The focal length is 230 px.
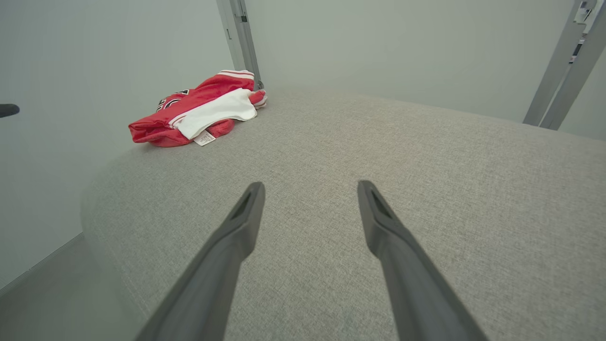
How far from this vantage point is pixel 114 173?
36.9 centimetres

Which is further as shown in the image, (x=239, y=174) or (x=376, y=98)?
(x=376, y=98)

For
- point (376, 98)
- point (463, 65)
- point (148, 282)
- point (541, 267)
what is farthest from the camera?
point (463, 65)

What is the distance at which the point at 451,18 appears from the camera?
21.47 inches

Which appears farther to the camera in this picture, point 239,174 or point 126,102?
point 126,102

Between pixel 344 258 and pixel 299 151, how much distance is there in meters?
0.162

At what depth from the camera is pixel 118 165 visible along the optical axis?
0.384 metres

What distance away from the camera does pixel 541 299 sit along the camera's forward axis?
146 millimetres

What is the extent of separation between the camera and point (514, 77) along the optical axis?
20.72 inches

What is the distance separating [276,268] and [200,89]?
1.253 feet

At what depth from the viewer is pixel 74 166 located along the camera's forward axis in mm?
599

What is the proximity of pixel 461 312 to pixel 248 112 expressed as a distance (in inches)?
16.79

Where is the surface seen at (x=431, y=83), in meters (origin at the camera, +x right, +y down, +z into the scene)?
(0.362, -0.241, 0.649)

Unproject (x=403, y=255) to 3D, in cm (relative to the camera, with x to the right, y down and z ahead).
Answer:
(3.1, 2.7, 7.2)

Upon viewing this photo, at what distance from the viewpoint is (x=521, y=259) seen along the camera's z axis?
168 millimetres

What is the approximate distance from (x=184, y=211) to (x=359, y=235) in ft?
0.647

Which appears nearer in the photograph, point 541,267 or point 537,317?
point 537,317

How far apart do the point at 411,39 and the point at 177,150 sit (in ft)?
2.102

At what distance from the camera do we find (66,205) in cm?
60.2

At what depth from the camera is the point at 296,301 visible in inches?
6.95

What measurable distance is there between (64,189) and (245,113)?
0.568 m

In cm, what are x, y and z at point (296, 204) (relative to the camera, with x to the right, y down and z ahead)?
(-0.6, 3.7, 24.4)

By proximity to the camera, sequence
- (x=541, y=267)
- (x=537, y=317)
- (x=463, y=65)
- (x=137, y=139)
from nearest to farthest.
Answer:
(x=537, y=317) → (x=541, y=267) → (x=137, y=139) → (x=463, y=65)
